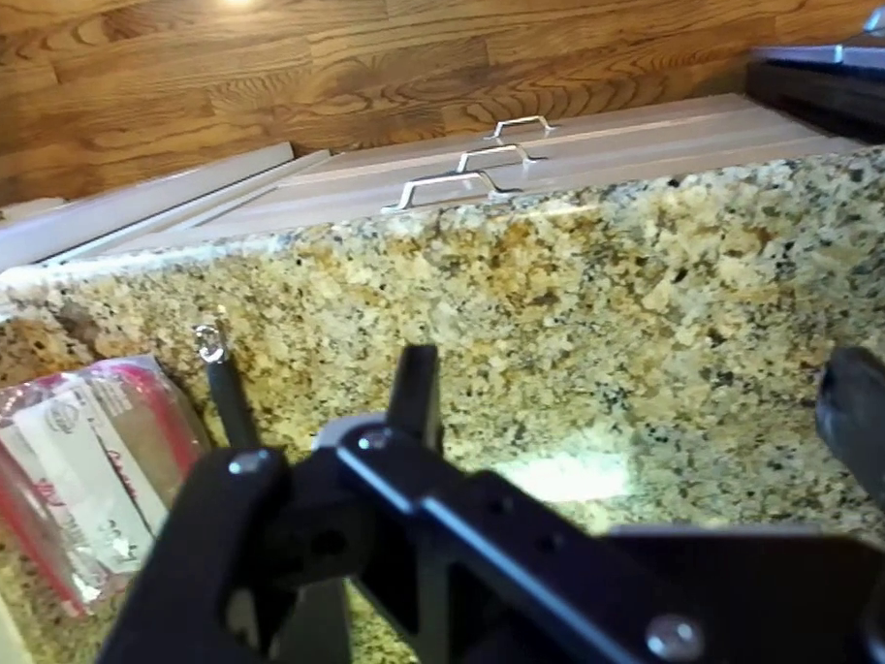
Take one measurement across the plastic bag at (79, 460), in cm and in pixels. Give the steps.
Physical size ≈ 16.4 cm
Endpoints: (2, 518), (177, 388)
Size in pixels = √((177 − 2)² + (518 − 388)²) = 218 px
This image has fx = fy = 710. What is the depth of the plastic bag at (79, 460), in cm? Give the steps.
Distance from the camera = focal length × physical size / size in pixels = 710 × 16.4 / 218 = 53.4 cm
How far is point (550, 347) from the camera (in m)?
0.545
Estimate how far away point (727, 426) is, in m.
0.549
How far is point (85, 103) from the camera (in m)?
1.554
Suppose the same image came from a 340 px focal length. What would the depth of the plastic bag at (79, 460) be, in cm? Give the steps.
Distance from the camera = focal length × physical size / size in pixels = 340 × 16.4 / 218 = 25.6 cm
